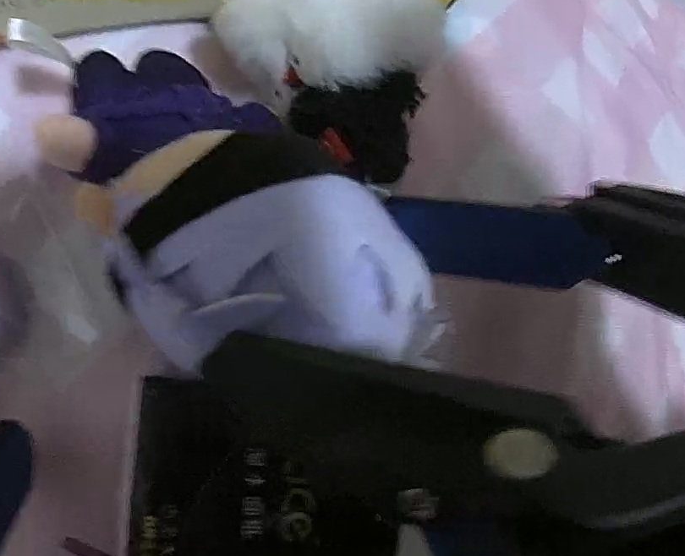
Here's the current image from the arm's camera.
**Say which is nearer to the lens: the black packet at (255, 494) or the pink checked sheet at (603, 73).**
Checking the black packet at (255, 494) against the pink checked sheet at (603, 73), the one with less depth is the black packet.

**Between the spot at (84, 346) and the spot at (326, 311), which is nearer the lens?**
Of the spot at (326, 311) and the spot at (84, 346), the lower depth value goes to the spot at (326, 311).

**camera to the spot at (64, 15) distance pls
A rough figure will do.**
The range from the camera to the spot at (64, 15) is 118 mm.

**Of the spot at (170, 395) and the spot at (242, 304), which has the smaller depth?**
Checking the spot at (170, 395) against the spot at (242, 304), the one with less depth is the spot at (242, 304).

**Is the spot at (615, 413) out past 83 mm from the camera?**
Yes

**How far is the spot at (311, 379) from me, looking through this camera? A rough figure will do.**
The camera sees the spot at (311, 379) at a depth of 68 mm.

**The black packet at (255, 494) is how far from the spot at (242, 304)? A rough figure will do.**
A straight line from the spot at (242, 304) to the black packet at (255, 494) would be 45 mm long.

